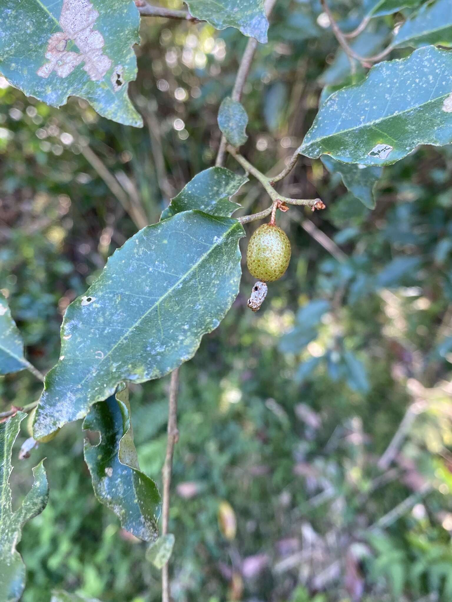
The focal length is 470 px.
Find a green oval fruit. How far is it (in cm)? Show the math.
Position in the image: (268, 253)
Opposite edges: (265, 281), (271, 224)
Size in the image = √((271 − 265)² + (281 − 224)²) = 57 px
Physical size ≈ 1.6 cm
Distance from the camera = focal length × physical size / size in the image = 470 × 1.6 / 57 = 13.2 cm
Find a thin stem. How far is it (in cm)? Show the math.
Position in the image: (268, 184)
Opposite edges: (226, 149), (315, 206)
Size in the image = √((315 − 226)² + (206 − 149)²) = 106 px
Physical size ≈ 3.1 cm
Distance from the camera = focal length × physical size / size in the image = 470 × 3.1 / 106 = 13.7 cm
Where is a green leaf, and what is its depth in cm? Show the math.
Position in the image: (144, 312)
Opposite edges: (33, 429), (234, 220)
Size in the image = √((234 − 33)² + (429 − 220)²) = 290 px
Physical size ≈ 7.7 cm
Distance from the camera = focal length × physical size / size in the image = 470 × 7.7 / 290 = 12.5 cm
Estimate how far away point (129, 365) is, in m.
0.122
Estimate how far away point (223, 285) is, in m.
0.127
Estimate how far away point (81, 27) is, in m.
0.132
